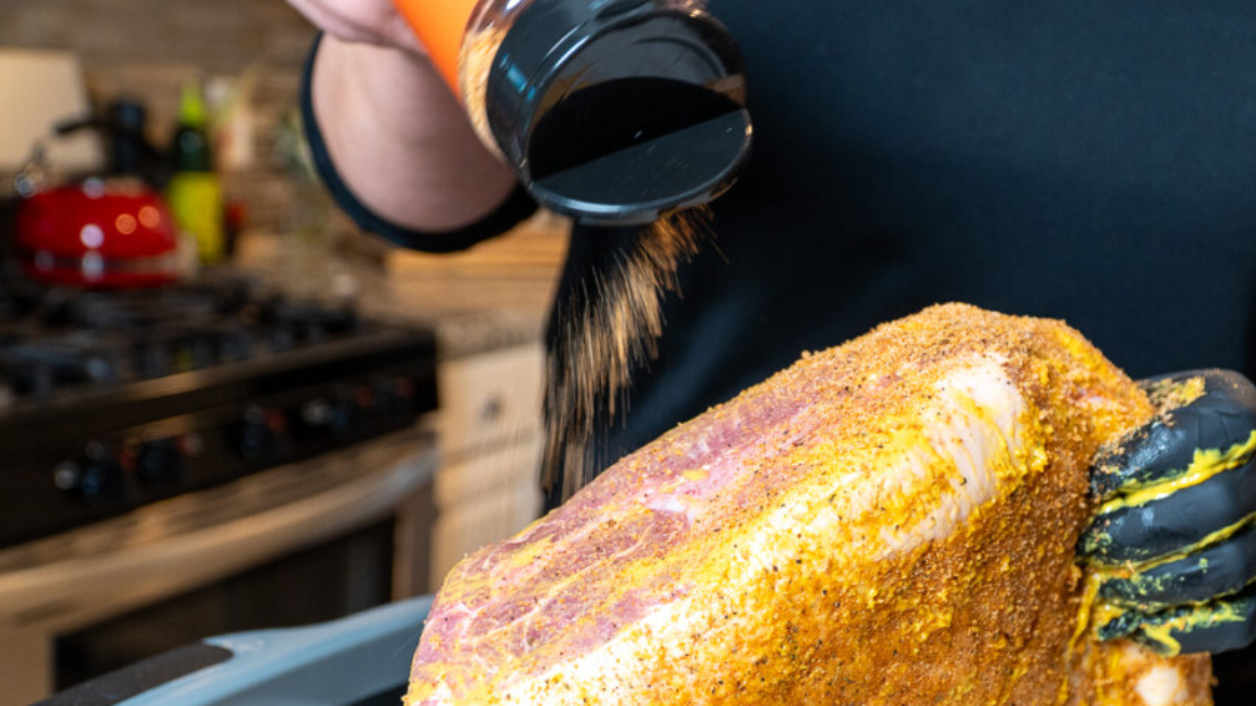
The width of the red tea kettle seen at (x=101, y=214) is 0.7 feet.
A gripper closing on the green bottle seen at (x=195, y=180) needs an opening of about 0.2 feet.
